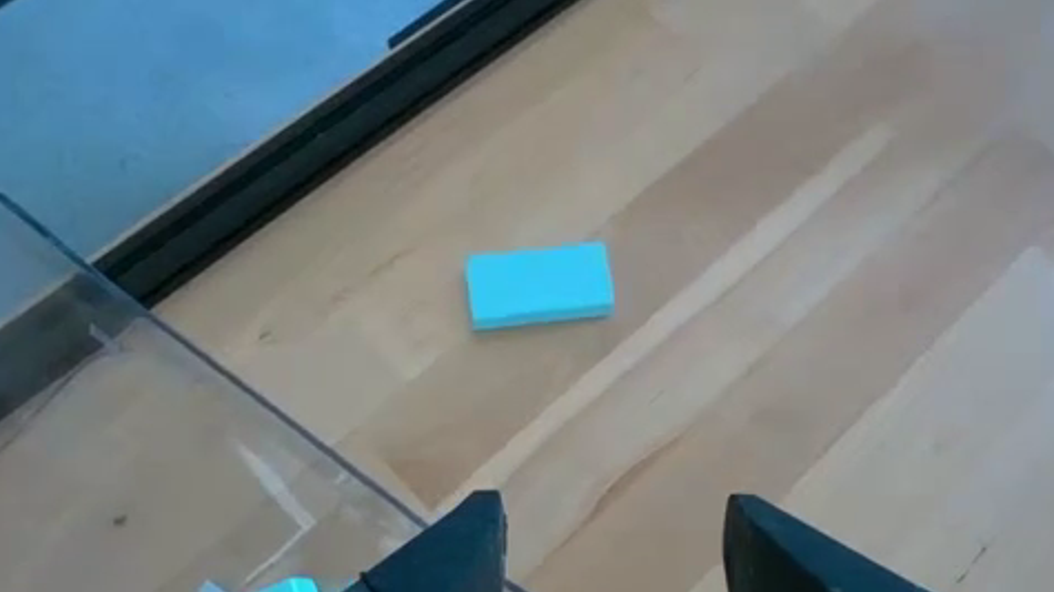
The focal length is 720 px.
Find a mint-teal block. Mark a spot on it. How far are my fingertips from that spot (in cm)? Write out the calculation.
Where the fingertips would meet: at (616, 531), depth ≈ 11.0 cm
Mint-teal block: at (531, 287), depth ≈ 31.0 cm
Ahead = object depth - fingertip depth = 31.0 - 11.0 = 20.0 cm
Right of the fingertips ≈ -1.8 cm
Down from the fingertips ≈ -7.0 cm
Total distance = sqrt(ahead^2 + right^2 + down^2) = sqrt(20.0^2 + (-1.8)^2 + (-7.0)^2) = 21.3 cm
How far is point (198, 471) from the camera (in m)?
0.294
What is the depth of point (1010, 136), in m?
0.361
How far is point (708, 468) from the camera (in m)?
0.305
